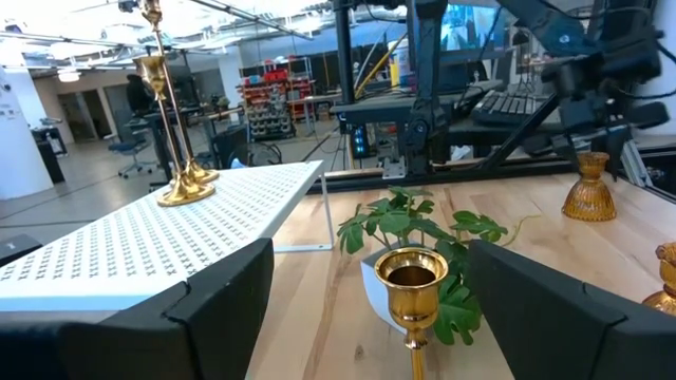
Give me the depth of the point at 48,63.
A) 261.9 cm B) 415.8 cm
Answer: B
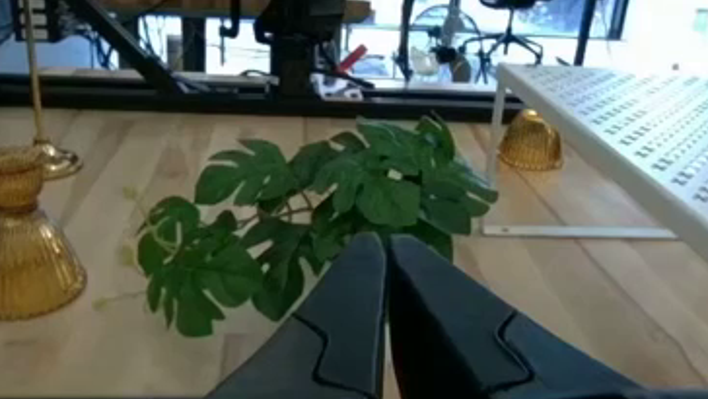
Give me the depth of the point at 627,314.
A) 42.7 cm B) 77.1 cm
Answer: A
